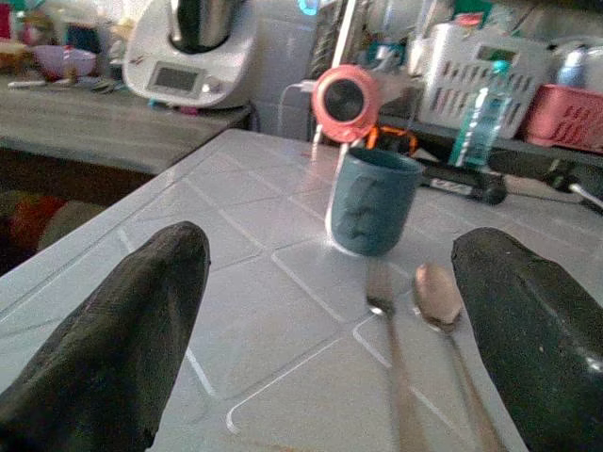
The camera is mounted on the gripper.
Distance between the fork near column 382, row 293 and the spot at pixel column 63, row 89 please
89.3 centimeters
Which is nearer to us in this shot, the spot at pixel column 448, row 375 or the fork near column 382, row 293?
the spot at pixel column 448, row 375
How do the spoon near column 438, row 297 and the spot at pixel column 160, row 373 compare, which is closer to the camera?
the spot at pixel column 160, row 373
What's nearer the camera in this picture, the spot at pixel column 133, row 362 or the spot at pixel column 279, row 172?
the spot at pixel column 133, row 362
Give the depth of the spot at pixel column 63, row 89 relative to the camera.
85.6 centimeters
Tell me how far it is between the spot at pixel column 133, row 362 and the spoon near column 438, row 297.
26.6 centimeters
